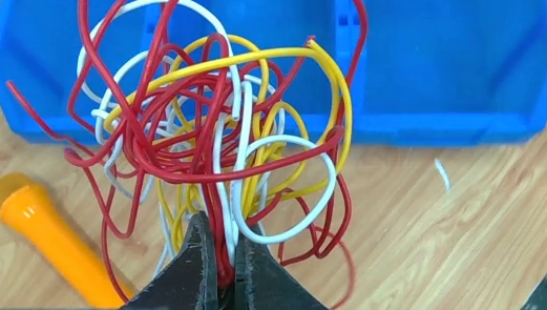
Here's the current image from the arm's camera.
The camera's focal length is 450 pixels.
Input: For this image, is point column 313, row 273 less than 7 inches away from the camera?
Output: no
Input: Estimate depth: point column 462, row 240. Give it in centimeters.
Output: 40.0 centimeters
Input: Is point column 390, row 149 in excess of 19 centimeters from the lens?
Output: yes
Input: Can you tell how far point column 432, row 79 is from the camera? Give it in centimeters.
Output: 45.5 centimeters
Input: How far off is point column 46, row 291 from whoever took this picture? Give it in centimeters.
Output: 40.0 centimeters
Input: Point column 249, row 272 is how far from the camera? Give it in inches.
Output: 3.7 inches
